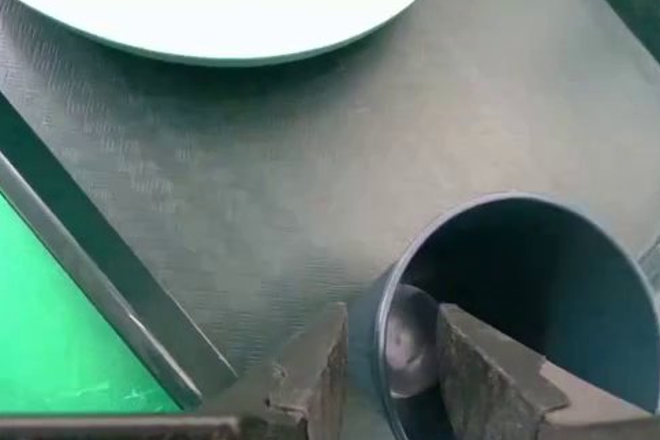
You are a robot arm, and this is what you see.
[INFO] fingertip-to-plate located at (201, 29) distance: 16.6 cm
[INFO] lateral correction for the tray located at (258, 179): left
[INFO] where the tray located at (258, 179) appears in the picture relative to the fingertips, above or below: above
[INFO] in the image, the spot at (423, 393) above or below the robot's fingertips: below
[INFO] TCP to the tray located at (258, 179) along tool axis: 12.3 cm
